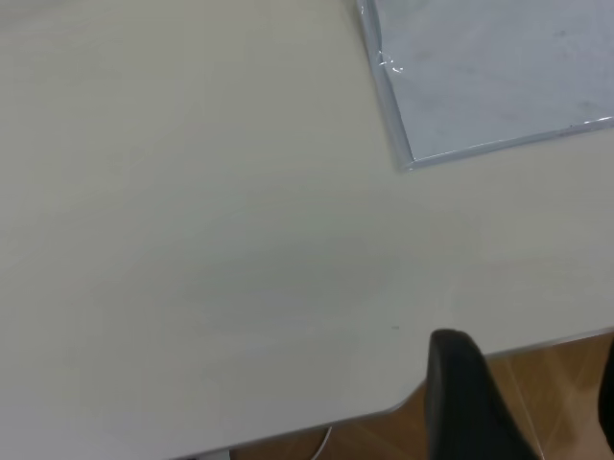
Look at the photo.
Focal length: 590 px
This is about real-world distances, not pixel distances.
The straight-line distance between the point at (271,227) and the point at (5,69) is 13.0 inches.
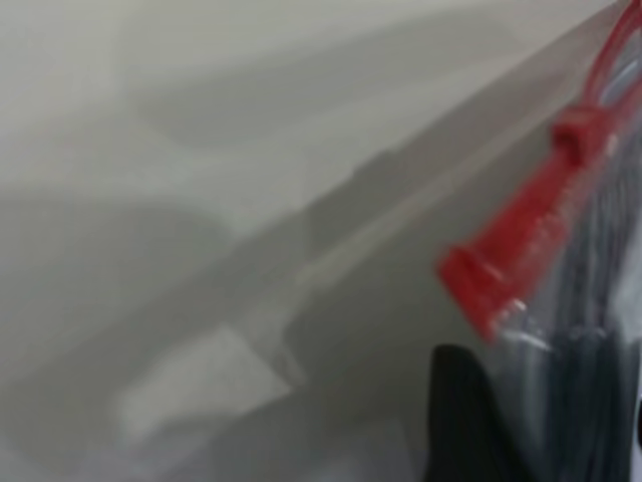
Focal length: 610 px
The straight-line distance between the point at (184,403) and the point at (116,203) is 1.6 inches.
